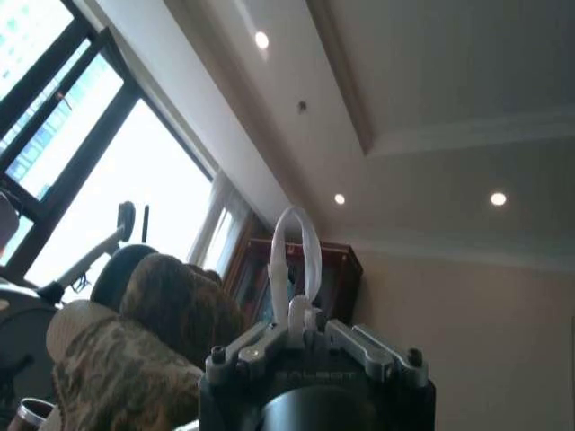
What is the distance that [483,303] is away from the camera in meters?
2.609

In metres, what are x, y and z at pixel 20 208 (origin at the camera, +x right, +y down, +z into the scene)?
(-2.297, -0.067, 2.472)

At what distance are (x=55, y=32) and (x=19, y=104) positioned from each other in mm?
590

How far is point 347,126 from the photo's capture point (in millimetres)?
2558

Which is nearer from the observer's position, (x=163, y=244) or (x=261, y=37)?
(x=261, y=37)

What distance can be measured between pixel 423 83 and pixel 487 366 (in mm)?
1793

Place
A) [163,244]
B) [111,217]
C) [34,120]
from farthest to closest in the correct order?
[163,244] → [111,217] → [34,120]

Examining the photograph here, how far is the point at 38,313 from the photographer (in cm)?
182.5

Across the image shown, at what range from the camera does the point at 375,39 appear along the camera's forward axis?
6.782ft

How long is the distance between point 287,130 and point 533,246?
7.663 ft

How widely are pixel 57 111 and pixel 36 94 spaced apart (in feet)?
0.532

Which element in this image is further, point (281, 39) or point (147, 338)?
point (281, 39)

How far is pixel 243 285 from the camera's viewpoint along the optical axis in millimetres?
3883

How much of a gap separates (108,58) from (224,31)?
135.1 cm

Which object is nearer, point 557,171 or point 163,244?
point 557,171

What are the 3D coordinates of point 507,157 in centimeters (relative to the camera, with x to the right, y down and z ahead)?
(157.9, -33.9, 212.5)

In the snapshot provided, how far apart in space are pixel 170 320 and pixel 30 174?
221.0cm

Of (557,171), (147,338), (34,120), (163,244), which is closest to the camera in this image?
(147,338)

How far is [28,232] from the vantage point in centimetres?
250.7

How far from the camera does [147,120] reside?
129.27 inches

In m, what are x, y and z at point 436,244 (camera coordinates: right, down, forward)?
(1.500, 0.196, 3.019)

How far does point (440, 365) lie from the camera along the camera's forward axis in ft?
8.391

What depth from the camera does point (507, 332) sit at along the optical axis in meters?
2.426
